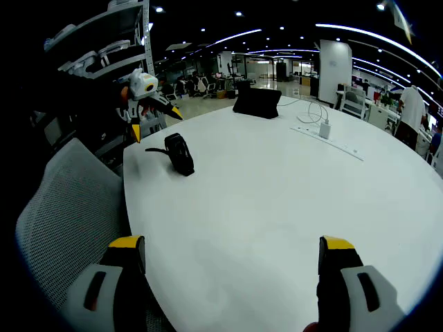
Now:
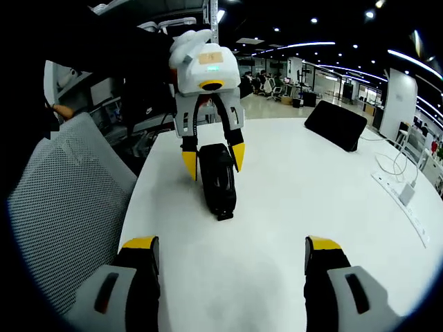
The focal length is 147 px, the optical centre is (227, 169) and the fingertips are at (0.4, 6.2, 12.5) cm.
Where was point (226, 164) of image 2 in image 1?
[182, 141]
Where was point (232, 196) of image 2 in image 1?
[190, 159]
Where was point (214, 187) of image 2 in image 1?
[178, 154]
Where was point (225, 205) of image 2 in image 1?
[188, 166]
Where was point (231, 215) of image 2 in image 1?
[193, 170]
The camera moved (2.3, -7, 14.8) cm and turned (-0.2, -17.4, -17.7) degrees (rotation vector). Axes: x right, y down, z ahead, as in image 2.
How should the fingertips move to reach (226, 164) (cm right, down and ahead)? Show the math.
Same point in image 1: (182, 141)
Lens distortion: too large to triangulate
Depth ≈ 18.8 cm
Right of the camera = (x - centre x) * depth / focal length = (226 - 227) * 18.8 / 147 = -0.1 cm
Down from the camera = (y - centre y) * depth / focal length = (164 - 169) * 18.8 / 147 = -0.6 cm
Offset = (right, down, depth) - fingertips = (-0.1, -0.6, 18.8) - (0.4, 6.2, 12.5) = (-0.5, -6.8, 6.3) cm
Between the fingers? no
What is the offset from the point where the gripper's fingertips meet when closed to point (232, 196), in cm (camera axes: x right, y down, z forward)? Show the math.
Same point in image 1: (190, 159)
Lens distortion: small
Corrected for the turn = (190, 159) rotated by (0.2, 17.4, 17.7) degrees = (239, 155)
Disparity in y = 155 - 196 = -41 px
Pixels from centre = 155 - 169 = -14 px
Depth = (focal length * move down - pixels from centre * move ahead) / disparity = (147 * (-7) - (-14) * 14.8) / (-41) = (-1029 - (-207.2)) / (-41) = -821.8 / (-41) = 20.0 cm
Right of the camera = (x - centre x) * depth / focal length = (232 - 227) * 20.0 / 147 = 0.7 cm
Down from the camera = (y - centre y) * depth / focal length = (196 - 169) * 20.0 / 147 = 3.7 cm
Offset = (right, down, depth) - fingertips = (0.7, 3.7, 20.0) - (0.4, 6.2, 12.5) = (0.3, -2.5, 7.5) cm
Between the fingers? no
